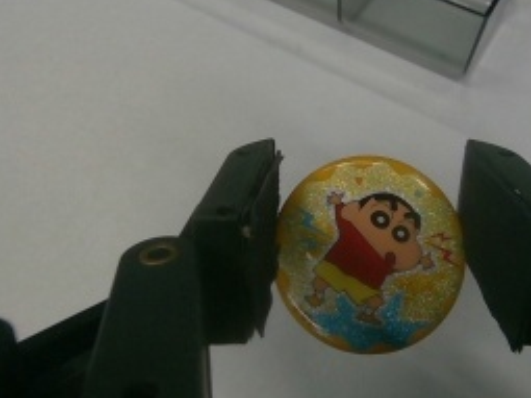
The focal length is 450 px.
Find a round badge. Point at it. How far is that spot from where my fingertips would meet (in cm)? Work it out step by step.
Where the fingertips would meet: at (359, 180), depth ≈ 11.2 cm
Round badge: at (371, 263), depth ≈ 8.5 cm
Ahead = object depth - fingertip depth = 8.5 - 11.2 = -2.7 cm
Right of the fingertips ≈ 0.0 cm
Down from the fingertips ≈ 1.4 cm
Straight-line distance = √(ahead² + right² + down²) = √((-2.7)² + 0.0² + 1.4²) = 3.0 cm
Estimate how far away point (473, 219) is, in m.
0.092
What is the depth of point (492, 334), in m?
0.152
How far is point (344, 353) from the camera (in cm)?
15.0
